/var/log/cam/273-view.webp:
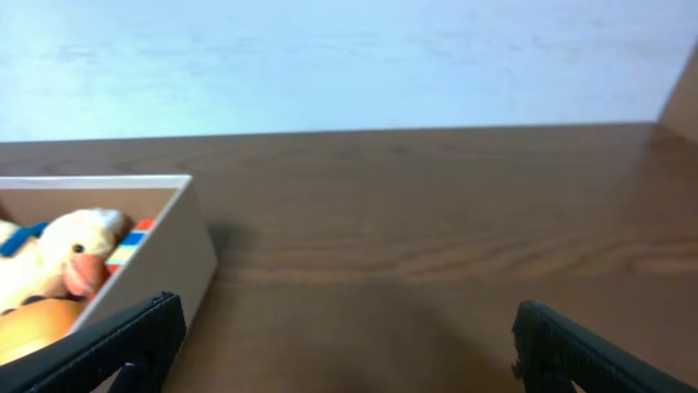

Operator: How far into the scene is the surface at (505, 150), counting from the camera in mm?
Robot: 533
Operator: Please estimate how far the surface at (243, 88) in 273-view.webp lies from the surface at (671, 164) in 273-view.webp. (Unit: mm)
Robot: 628
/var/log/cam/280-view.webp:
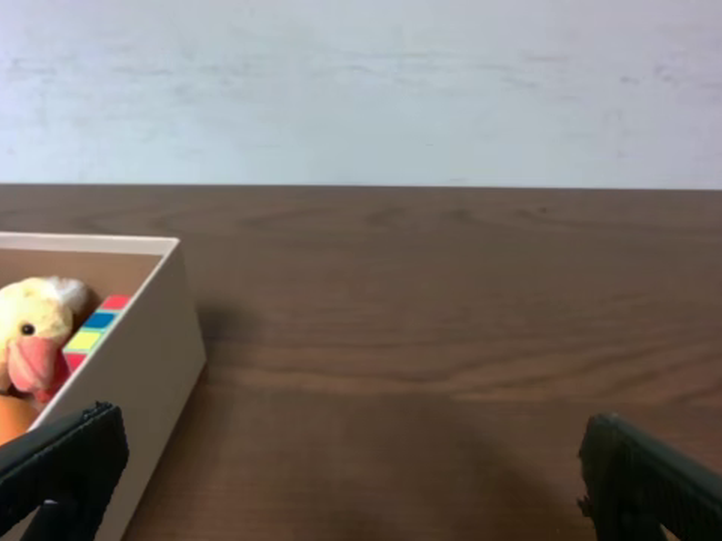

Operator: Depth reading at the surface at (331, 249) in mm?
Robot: 484
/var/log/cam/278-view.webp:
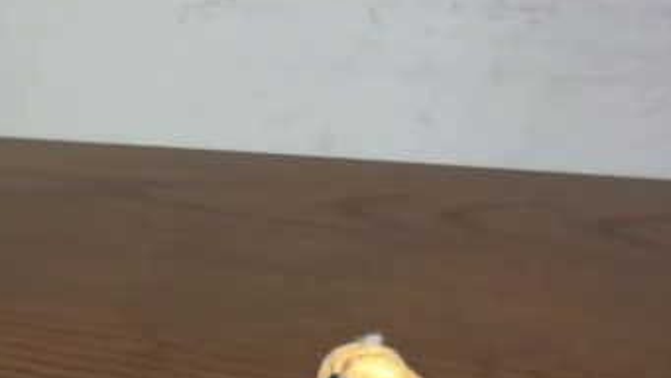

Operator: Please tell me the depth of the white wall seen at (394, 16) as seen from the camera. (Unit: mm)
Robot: 556
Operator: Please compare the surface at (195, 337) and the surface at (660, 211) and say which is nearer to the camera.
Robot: surface at (195, 337)
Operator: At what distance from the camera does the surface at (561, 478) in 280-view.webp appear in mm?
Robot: 274
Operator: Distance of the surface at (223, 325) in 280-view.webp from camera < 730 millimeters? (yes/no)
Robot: yes
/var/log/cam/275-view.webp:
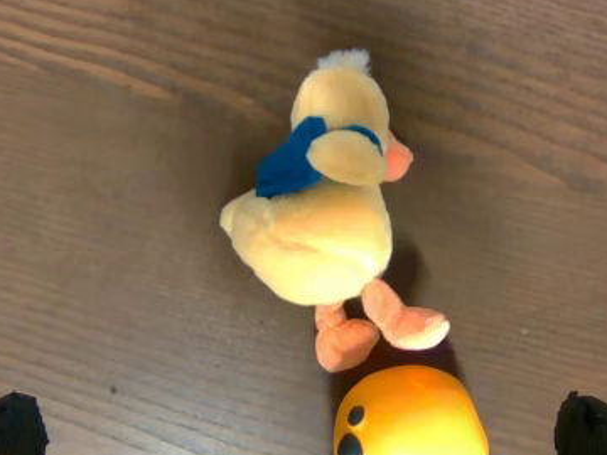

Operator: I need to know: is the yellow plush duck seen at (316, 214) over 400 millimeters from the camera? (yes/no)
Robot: no
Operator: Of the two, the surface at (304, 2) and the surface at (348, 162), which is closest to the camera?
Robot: surface at (348, 162)
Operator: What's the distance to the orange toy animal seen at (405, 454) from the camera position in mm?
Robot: 217
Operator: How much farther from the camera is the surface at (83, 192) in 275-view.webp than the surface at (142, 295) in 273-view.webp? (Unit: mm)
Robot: 64
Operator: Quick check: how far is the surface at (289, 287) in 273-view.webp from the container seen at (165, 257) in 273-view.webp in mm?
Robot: 112
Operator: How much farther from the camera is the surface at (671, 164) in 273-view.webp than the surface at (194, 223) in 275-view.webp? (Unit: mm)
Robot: 195
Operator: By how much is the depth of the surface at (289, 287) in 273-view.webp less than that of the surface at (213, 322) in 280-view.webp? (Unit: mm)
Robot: 68
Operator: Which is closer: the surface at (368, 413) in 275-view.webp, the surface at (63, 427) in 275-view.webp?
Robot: surface at (368, 413) in 275-view.webp
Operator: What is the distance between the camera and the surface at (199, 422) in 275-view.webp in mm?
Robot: 272
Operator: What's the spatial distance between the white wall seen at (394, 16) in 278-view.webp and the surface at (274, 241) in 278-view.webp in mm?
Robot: 216
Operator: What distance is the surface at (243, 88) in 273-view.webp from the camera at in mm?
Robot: 557
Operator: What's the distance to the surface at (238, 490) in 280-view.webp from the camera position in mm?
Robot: 268
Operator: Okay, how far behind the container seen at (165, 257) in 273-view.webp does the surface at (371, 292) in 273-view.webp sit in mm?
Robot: 63
